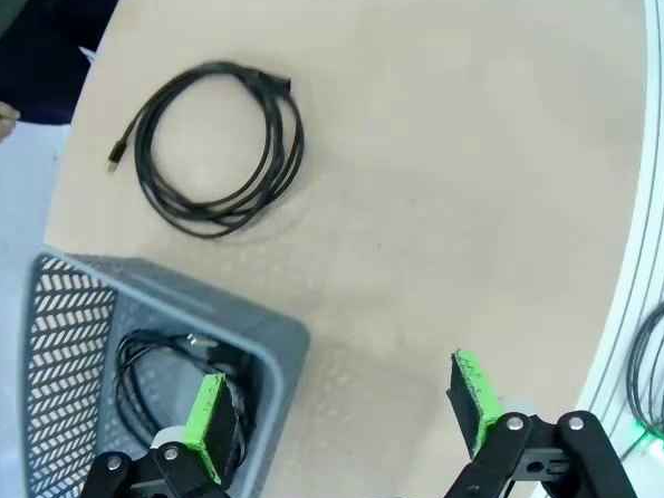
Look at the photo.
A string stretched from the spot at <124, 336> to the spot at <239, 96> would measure 25 cm.
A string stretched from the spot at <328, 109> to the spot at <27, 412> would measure 39 cm.
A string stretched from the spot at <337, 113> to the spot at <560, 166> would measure 20 cm.
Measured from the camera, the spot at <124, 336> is 34 cm away.
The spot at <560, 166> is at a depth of 31 cm.
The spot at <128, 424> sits 37 cm from the camera.
